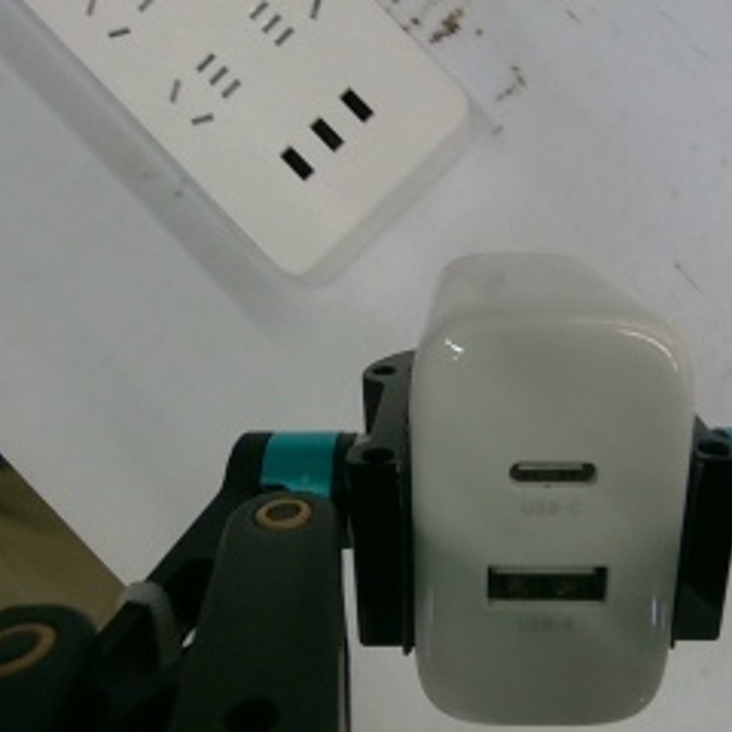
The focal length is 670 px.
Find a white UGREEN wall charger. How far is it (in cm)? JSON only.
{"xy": [553, 404], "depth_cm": 7.2}
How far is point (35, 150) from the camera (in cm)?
25.5
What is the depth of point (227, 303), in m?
0.253
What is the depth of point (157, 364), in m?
0.254
